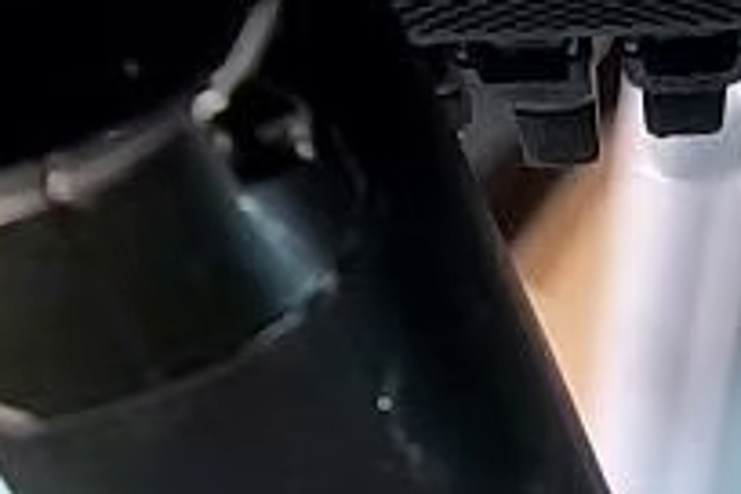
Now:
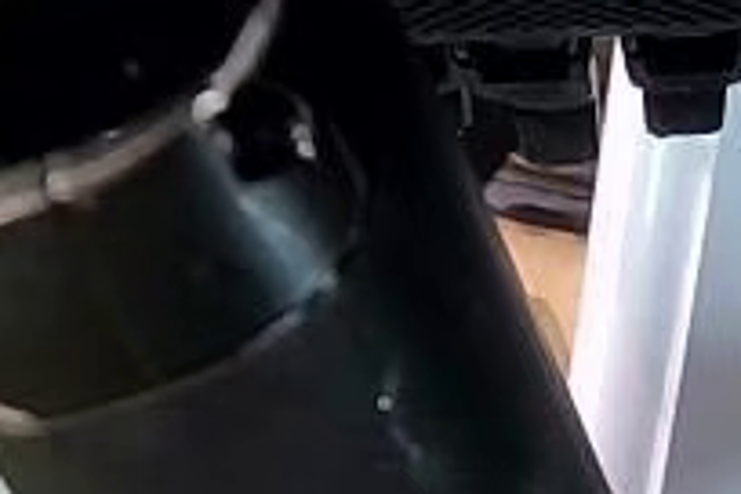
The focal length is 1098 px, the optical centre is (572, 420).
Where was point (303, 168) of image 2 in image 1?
on the gripper
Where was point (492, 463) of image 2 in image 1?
on the gripper
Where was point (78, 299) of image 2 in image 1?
on the gripper
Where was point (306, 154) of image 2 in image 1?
on the gripper
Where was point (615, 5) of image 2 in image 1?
on the gripper
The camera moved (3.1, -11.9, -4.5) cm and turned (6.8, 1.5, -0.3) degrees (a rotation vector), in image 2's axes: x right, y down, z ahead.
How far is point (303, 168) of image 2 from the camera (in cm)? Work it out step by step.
Match in image 1: it moves with the camera, so can't triangulate
Depth: about 6.2 cm
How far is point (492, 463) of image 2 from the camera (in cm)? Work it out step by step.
Match in image 1: it moves with the camera, so can't triangulate
Depth: about 7.2 cm
